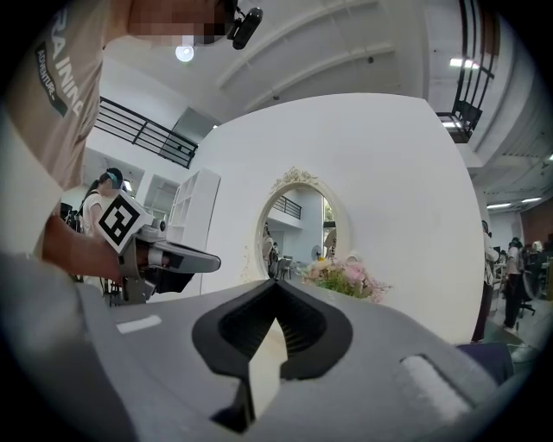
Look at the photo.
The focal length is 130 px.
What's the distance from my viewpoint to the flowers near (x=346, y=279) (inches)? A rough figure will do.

13 inches.

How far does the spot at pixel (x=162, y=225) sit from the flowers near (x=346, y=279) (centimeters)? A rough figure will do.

44 centimeters.

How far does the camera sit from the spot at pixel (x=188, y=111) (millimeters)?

2958 millimeters.

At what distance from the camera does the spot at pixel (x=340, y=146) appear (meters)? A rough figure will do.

0.58 meters.

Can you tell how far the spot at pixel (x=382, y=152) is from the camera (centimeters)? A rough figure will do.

45 centimeters.

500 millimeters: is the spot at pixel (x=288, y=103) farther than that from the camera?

Yes.

